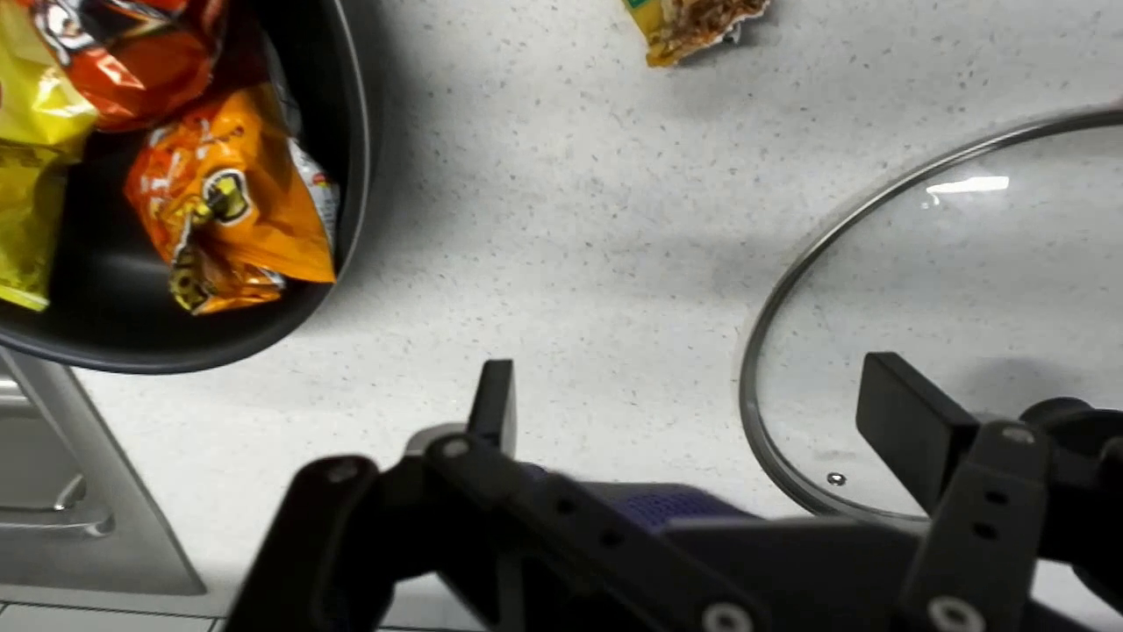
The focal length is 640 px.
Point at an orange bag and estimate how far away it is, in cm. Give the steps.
Location: (232, 196)
Edges: (191, 109), (279, 293)
Apparent size = sqrt((279 - 191)^2 + (293 - 109)^2) = 204 px
Real size: about 7.9 cm
Depth = focal length * real size / apparent size = 640 * 7.9 / 204 = 24.8 cm
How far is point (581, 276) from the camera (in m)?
0.325
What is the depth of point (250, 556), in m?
0.505
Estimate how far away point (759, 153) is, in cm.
27.9
